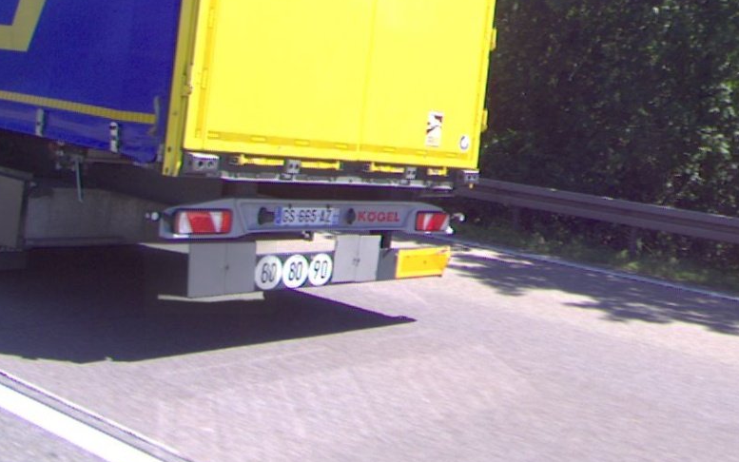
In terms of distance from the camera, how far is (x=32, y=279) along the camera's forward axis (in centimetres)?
665

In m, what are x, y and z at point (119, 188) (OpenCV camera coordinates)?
(-1.62, -0.29, 6.84)

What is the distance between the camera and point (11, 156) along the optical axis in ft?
21.7

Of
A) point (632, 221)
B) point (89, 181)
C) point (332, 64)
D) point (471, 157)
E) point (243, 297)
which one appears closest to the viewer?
point (332, 64)

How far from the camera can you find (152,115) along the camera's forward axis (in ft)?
17.9

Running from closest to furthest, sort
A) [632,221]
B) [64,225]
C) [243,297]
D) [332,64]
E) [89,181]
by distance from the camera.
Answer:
[332,64] → [64,225] → [89,181] → [243,297] → [632,221]

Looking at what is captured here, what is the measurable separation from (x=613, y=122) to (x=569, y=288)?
5.22 meters

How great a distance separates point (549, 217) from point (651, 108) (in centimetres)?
233

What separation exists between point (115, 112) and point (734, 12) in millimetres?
10196

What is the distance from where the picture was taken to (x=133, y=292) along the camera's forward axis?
292 inches

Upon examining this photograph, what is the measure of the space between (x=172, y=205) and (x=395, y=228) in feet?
4.91

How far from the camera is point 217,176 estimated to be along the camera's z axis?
18.0 feet

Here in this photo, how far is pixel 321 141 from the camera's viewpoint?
190 inches

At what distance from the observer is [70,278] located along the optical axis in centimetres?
648

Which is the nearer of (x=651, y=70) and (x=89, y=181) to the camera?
(x=89, y=181)

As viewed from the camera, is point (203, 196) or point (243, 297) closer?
point (203, 196)

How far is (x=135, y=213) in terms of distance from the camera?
5927 millimetres

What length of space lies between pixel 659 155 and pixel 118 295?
8297 millimetres

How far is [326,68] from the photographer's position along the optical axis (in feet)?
15.3

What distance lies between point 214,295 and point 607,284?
169 inches

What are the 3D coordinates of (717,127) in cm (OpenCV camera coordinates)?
(483, -136, 1245)

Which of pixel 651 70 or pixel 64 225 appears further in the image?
pixel 651 70

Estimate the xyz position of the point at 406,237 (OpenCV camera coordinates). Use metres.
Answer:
(0.23, 0.03, 5.54)
